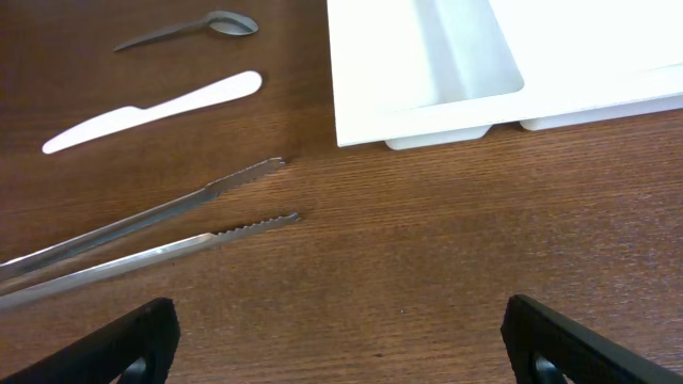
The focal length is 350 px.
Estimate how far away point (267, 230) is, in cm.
20.1
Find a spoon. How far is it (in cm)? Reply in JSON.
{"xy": [231, 22], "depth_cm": 28.9}
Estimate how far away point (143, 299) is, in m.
0.19
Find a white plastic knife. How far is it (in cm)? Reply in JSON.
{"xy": [236, 86], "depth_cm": 25.6}
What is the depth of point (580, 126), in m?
0.20
